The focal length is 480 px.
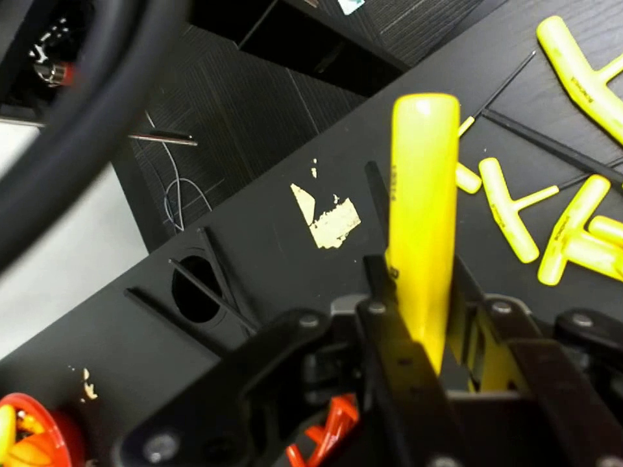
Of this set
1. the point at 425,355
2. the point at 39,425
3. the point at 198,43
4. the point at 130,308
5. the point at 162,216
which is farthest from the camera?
the point at 162,216

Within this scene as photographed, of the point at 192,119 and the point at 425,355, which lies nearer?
the point at 425,355

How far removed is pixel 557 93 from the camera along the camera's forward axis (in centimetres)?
32.7

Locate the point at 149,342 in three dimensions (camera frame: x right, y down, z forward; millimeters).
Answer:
(-188, 127, 559)

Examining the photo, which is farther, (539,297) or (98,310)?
(98,310)

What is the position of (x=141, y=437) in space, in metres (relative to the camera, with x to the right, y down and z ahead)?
(-0.029, 0.036, 0.084)

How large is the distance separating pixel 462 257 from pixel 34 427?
23.85 inches

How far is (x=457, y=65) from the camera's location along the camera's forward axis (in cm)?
35.9

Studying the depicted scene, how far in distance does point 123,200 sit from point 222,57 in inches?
21.70

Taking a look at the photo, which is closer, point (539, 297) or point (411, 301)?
point (411, 301)

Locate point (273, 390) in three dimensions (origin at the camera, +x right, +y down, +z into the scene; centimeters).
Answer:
(-0.8, 3.3, 10.0)

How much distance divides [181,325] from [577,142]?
0.422 metres

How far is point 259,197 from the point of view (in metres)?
0.465

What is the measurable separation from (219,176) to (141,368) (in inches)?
36.08

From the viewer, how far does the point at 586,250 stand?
11.65 inches

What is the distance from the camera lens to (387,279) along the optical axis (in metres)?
0.147

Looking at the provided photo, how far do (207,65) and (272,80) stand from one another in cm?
23.5

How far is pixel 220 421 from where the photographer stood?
88mm

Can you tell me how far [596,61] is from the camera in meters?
0.314

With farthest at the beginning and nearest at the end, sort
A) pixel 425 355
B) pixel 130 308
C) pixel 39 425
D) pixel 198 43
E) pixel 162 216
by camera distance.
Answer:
pixel 162 216
pixel 198 43
pixel 39 425
pixel 130 308
pixel 425 355

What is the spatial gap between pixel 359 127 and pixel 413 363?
1.083 feet

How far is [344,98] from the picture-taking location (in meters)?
1.194

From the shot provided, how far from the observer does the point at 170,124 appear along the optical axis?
4.923 feet
